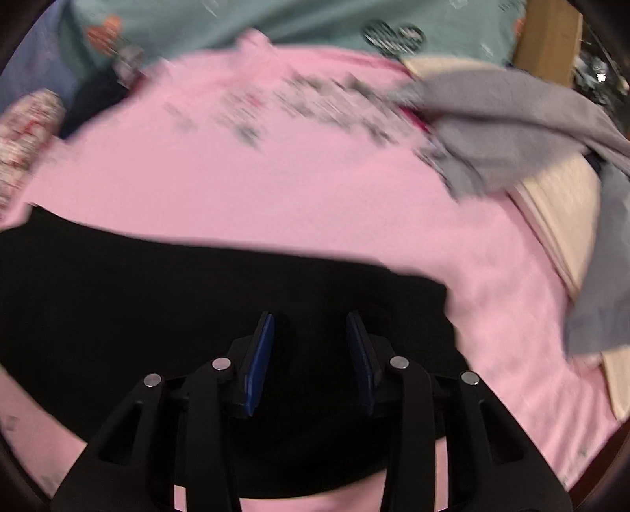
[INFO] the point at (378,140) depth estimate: 25 centimetres
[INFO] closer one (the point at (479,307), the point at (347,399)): The point at (347,399)
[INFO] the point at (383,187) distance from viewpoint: 21 centimetres
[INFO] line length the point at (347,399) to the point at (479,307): 13 centimetres
